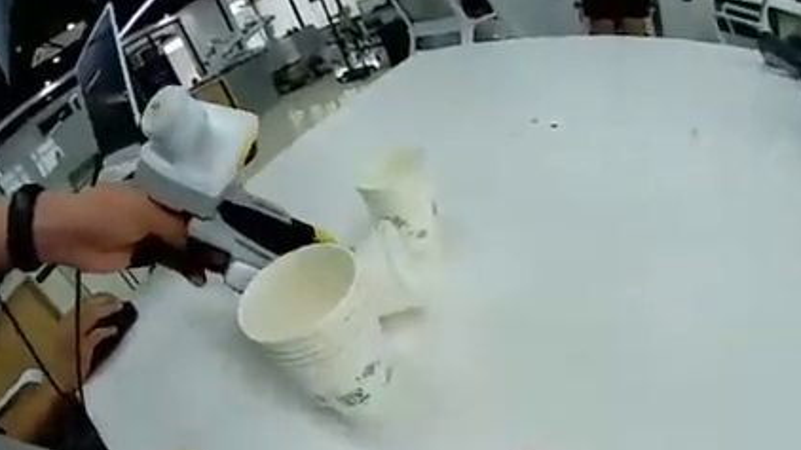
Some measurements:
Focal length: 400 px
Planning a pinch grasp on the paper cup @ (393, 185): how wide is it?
About 0.057 m.
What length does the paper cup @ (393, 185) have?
About 0.081 m.
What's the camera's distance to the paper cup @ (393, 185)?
About 0.320 m.
